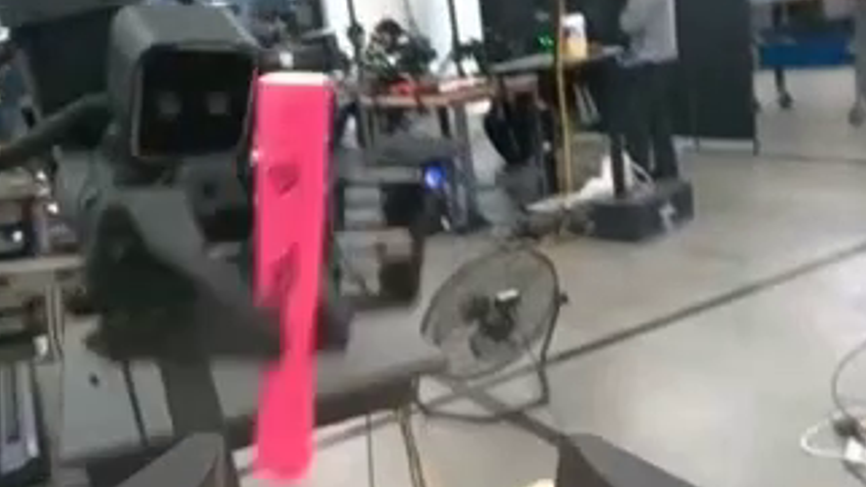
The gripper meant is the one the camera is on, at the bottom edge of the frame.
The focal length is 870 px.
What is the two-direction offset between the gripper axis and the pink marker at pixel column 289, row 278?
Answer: Move 1.8 cm left and 2.1 cm down.
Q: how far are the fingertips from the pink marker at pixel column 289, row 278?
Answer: Distance is 14.8 cm.
